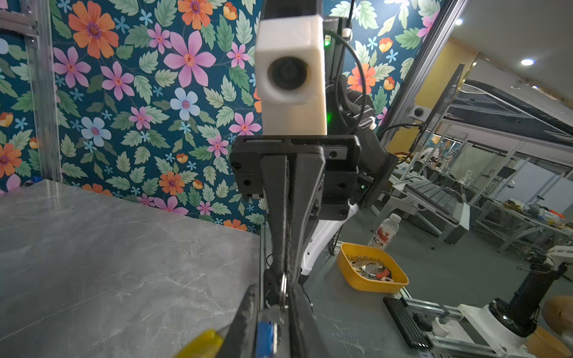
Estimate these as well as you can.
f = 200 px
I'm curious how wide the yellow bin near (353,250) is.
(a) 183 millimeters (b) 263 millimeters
b
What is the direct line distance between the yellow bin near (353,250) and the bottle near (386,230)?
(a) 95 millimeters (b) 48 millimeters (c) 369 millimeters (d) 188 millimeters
d
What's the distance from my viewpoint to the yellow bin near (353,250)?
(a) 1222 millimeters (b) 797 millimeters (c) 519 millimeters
b
